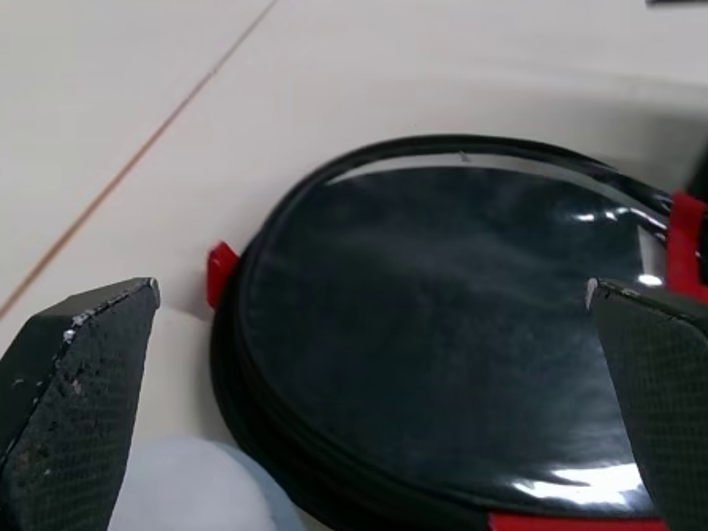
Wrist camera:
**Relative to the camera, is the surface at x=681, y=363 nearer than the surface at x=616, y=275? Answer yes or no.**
Yes.

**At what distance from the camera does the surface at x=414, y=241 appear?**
Approx. 25.5 cm.

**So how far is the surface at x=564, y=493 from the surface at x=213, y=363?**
Approx. 11.7 cm.

